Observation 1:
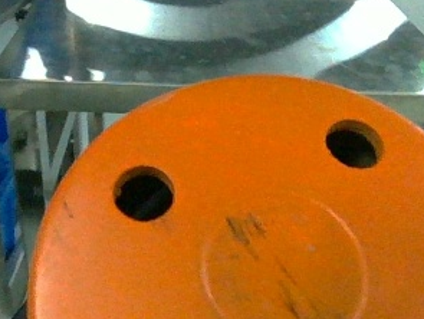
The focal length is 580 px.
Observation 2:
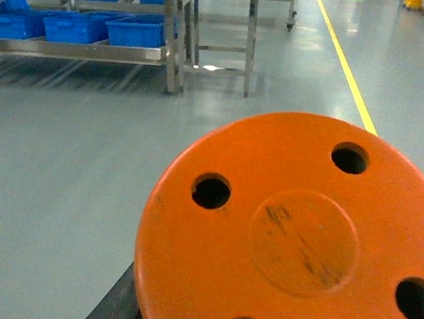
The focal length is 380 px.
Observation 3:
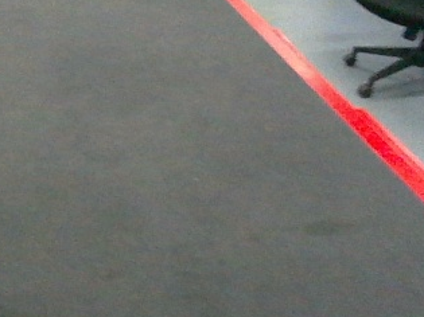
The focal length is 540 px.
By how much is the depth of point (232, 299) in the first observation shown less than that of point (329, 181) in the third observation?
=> 45.1 cm
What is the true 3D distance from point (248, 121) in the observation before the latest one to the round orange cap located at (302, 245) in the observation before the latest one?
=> About 3.4 cm
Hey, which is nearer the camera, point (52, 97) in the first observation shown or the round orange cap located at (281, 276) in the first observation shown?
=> The round orange cap located at (281, 276) in the first observation shown
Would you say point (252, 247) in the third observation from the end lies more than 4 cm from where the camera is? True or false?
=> True
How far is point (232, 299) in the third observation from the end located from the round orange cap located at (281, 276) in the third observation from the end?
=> About 0.7 cm
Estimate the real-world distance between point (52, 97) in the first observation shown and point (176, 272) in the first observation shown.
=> About 57.4 cm
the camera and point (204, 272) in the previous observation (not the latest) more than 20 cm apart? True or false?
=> False
